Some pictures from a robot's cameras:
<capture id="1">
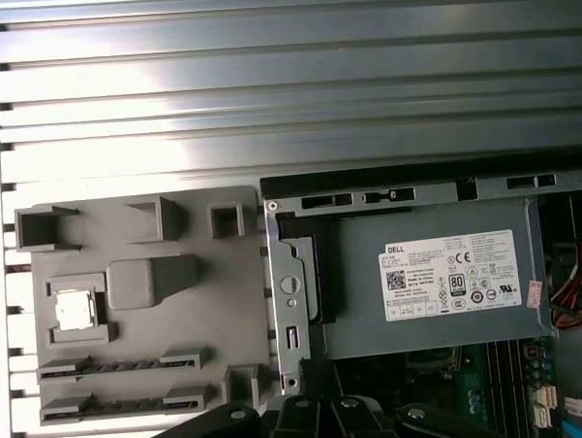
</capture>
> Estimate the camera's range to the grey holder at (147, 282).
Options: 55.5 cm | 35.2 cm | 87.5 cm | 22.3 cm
22.3 cm
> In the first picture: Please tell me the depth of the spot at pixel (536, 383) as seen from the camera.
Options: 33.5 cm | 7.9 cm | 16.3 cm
33.5 cm
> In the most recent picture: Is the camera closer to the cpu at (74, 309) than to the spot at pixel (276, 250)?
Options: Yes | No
No
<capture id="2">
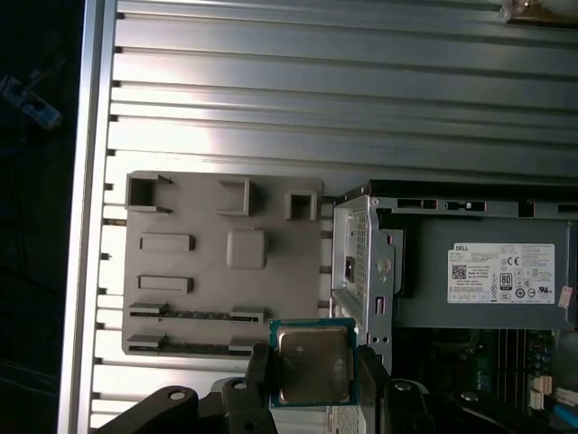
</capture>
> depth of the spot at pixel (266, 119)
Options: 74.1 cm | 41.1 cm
41.1 cm
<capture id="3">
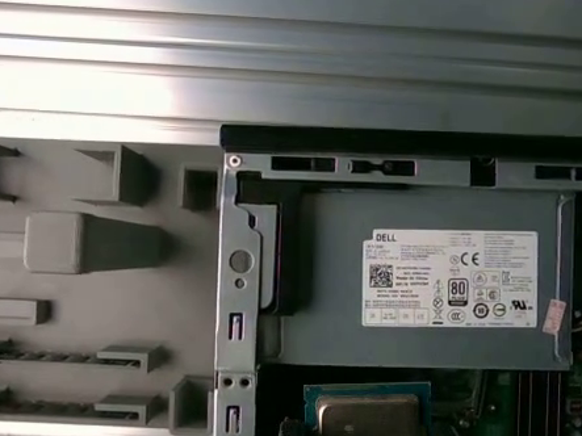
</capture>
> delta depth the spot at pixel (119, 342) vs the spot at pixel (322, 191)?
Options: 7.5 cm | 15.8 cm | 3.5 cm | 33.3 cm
15.8 cm
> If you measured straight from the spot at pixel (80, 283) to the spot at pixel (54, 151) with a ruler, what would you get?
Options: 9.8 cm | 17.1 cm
9.8 cm
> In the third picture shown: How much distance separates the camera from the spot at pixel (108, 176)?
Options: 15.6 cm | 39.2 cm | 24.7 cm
39.2 cm
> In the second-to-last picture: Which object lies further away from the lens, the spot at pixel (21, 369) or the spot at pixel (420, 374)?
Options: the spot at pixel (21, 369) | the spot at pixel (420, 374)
the spot at pixel (21, 369)
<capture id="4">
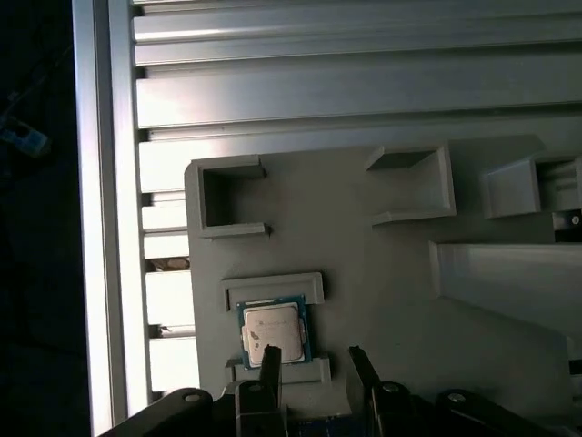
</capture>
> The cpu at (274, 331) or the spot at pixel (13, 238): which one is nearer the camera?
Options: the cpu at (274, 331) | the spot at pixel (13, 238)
the cpu at (274, 331)
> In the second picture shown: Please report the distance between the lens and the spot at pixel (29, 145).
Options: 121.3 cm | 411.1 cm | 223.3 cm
121.3 cm
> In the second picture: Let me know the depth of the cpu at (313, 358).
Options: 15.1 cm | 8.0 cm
15.1 cm
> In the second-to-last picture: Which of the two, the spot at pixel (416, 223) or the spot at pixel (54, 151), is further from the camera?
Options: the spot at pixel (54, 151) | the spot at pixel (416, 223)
the spot at pixel (54, 151)
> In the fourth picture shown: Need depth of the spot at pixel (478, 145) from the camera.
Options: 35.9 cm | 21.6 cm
21.6 cm
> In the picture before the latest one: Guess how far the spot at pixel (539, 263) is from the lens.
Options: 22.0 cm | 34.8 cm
22.0 cm
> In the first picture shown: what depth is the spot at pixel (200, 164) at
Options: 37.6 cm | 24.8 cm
37.6 cm
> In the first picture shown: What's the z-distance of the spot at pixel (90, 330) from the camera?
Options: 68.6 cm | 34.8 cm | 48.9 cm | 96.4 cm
34.8 cm
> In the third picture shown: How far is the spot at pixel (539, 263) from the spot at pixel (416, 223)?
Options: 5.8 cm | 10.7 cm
5.8 cm
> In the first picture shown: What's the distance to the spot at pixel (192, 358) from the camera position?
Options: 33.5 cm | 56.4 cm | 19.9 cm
33.5 cm
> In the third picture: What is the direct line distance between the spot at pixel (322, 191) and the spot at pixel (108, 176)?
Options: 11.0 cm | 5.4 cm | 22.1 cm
22.1 cm
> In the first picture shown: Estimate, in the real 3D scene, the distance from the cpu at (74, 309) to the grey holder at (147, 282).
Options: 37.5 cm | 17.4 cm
17.4 cm
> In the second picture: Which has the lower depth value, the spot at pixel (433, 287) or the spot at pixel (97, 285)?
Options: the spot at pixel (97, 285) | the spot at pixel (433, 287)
the spot at pixel (433, 287)
